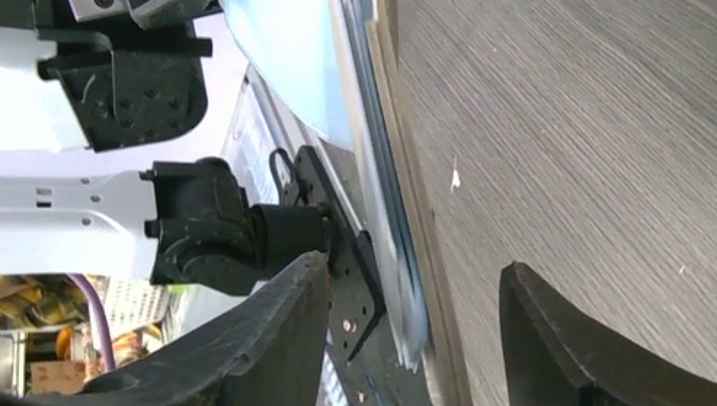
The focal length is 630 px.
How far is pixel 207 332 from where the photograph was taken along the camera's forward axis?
0.10m

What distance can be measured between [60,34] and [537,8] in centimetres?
23.9

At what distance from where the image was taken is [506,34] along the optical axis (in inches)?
14.08

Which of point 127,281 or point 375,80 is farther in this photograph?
point 127,281

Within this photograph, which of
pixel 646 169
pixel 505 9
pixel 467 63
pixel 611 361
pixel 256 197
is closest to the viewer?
pixel 611 361

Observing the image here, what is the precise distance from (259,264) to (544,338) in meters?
0.40

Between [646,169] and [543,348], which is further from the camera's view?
[646,169]

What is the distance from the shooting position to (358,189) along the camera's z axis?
500 mm

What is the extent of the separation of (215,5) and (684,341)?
22.0 cm

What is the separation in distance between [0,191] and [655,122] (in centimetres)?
38.0

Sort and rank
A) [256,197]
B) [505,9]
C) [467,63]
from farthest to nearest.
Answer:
[256,197]
[467,63]
[505,9]

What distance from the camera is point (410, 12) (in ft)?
1.49

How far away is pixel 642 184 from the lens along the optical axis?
0.883 ft

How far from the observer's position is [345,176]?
520 millimetres

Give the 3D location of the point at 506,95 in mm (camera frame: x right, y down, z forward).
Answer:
(86, -62, 354)

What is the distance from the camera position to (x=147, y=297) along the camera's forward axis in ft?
2.76

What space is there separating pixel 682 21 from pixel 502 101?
11.7cm

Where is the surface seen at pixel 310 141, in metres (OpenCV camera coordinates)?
(-0.042, -0.056, 0.585)

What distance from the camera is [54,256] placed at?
0.42 m

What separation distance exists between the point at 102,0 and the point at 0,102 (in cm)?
13.8

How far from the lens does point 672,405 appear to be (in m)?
0.06

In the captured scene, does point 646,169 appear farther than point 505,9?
No

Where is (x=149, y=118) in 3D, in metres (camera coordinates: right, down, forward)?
(-0.107, -0.044, 0.336)
